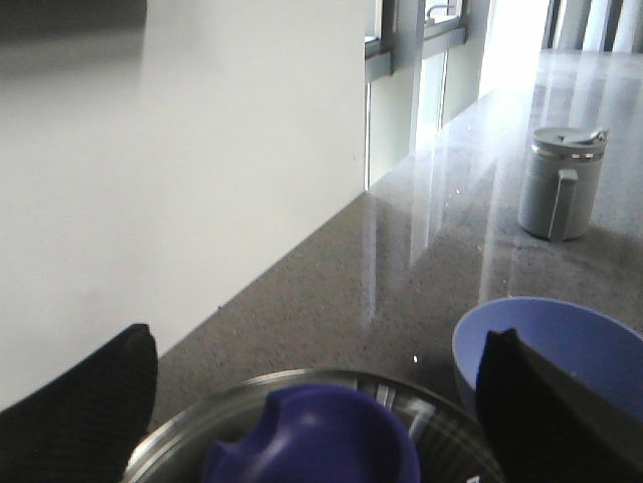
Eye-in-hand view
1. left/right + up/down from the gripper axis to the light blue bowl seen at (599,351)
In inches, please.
In the gripper's own frame, pointing the fingers straight at the light blue bowl seen at (599,351) calls for a shift of 9.0 in right and 6.7 in down.
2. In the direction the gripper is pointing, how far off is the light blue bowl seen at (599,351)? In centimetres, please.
The light blue bowl seen at (599,351) is 24.3 cm ahead.
